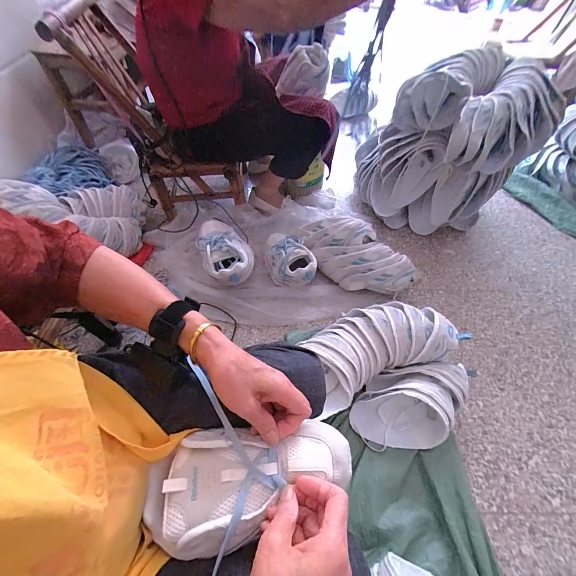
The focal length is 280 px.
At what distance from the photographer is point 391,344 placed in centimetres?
69.5

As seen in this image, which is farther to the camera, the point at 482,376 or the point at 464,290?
the point at 464,290

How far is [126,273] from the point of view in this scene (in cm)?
31.1

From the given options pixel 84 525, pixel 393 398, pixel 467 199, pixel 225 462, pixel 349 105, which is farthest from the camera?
pixel 349 105

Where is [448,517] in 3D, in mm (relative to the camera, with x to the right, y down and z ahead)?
(346, 495, 598)

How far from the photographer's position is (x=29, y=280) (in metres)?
0.269

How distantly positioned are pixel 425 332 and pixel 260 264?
0.570 metres

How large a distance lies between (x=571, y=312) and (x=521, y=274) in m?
0.190

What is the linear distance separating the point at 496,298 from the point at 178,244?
115.0 centimetres

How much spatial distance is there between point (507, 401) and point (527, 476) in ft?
0.576

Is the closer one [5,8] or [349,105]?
[5,8]

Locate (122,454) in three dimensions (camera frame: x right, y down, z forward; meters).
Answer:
(-0.170, 0.170, 0.284)

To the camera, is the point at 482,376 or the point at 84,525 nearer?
the point at 84,525

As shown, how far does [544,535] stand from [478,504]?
13.8 cm

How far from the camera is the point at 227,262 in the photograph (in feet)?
2.674

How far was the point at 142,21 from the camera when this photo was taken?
2.019ft

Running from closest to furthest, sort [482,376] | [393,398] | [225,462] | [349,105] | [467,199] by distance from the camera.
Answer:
[225,462] < [393,398] < [482,376] < [467,199] < [349,105]

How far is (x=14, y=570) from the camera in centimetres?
16.2

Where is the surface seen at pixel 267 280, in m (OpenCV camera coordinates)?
(-0.072, -0.027, 0.963)

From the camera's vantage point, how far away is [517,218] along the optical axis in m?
1.250

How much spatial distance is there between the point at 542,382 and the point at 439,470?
0.438 m

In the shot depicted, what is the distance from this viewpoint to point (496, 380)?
805 mm

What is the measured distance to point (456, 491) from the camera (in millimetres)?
636
